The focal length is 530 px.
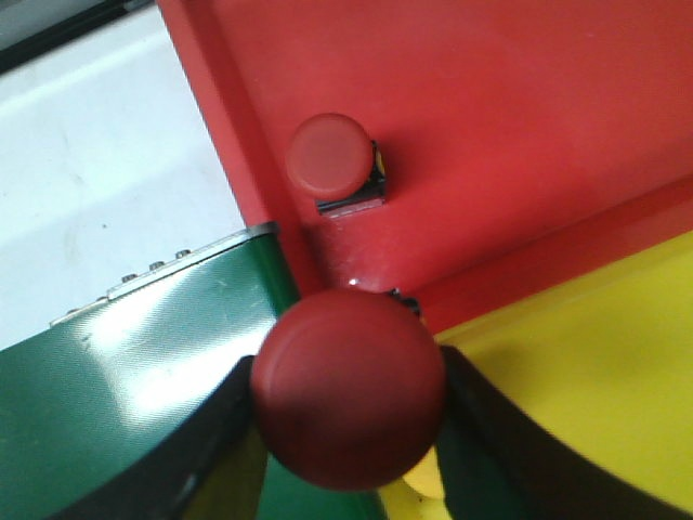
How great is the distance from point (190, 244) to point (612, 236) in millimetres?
215

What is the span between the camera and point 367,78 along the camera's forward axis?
288 mm

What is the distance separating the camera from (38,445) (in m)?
0.227

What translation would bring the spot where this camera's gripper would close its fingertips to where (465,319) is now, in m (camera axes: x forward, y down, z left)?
(0.129, 0.001, -0.052)

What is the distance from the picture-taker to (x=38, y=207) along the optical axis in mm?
312

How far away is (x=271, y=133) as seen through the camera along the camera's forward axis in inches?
11.51

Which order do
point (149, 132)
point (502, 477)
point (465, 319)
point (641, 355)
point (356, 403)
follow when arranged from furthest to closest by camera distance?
point (149, 132) > point (641, 355) > point (465, 319) > point (356, 403) > point (502, 477)

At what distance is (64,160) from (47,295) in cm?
7.8

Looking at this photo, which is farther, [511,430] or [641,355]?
[641,355]

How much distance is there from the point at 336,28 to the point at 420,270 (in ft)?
0.459

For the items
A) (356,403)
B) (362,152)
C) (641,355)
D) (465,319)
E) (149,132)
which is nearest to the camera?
(356,403)

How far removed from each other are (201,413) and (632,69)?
0.909 ft

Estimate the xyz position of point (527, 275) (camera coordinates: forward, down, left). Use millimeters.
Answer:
(245, 12, -82)

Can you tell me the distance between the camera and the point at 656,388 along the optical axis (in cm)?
26.5

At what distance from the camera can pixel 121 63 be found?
0.311m

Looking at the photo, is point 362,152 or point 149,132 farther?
point 149,132

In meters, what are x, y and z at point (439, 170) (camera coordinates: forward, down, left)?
(0.279, -0.041, -0.047)

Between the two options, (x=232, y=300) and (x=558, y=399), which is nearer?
(x=232, y=300)

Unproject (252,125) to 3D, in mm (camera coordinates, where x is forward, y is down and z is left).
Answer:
(288, -67, 53)

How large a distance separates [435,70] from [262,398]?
232 millimetres

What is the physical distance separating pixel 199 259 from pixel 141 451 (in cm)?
8.2

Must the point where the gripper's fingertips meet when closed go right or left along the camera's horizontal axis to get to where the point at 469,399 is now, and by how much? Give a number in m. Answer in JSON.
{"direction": "right", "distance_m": 0.019}

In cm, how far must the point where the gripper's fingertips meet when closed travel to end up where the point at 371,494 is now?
12.4

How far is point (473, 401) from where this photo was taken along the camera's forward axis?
89 mm

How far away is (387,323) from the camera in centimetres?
9.8

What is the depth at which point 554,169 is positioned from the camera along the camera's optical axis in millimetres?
273

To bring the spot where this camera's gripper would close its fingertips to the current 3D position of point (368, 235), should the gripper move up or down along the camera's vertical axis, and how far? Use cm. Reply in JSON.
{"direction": "up", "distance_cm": 3.9}
